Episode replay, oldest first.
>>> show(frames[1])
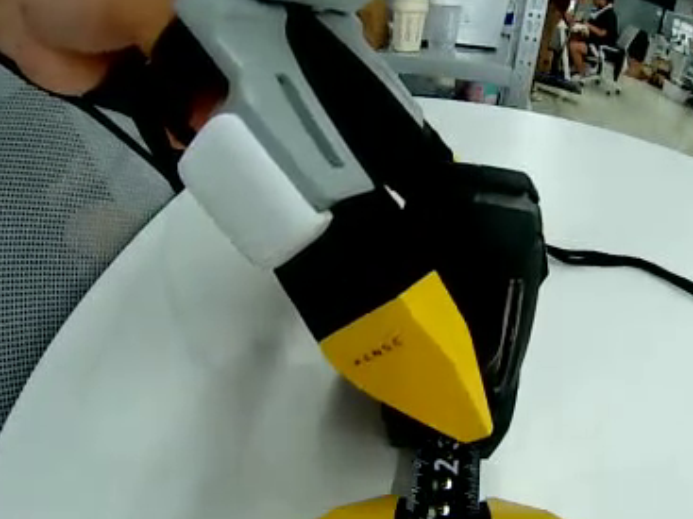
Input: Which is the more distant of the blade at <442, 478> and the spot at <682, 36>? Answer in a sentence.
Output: Comparing the blade at <442, 478> with the spot at <682, 36>, the object at greater depth is the spot at <682, 36>.
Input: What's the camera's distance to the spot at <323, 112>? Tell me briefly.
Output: The spot at <323, 112> sits 3.7 inches from the camera.
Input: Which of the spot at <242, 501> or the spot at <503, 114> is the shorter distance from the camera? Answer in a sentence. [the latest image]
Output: The nearer to the camera, of the spot at <242, 501> and the spot at <503, 114>, is the spot at <242, 501>.
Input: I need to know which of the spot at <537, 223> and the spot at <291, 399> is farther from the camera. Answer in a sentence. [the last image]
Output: Looking at the spot at <537, 223> and the spot at <291, 399>, the one further back is the spot at <291, 399>.
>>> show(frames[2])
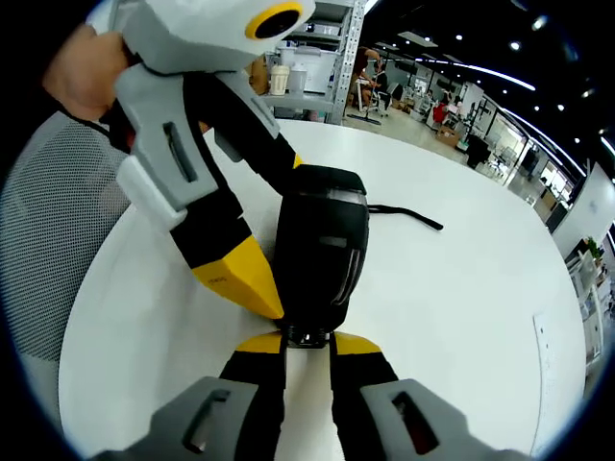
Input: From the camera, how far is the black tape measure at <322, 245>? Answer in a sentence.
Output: The camera sees the black tape measure at <322, 245> at a depth of 3.2 inches.
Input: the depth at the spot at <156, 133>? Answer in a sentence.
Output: The spot at <156, 133> has a depth from the camera of 1.9 inches.
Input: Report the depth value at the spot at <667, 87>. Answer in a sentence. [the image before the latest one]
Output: The photo places the spot at <667, 87> at a depth of 136.9 inches.
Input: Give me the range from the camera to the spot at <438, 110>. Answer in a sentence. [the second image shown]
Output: The z-distance from the camera to the spot at <438, 110> is 130.2 inches.
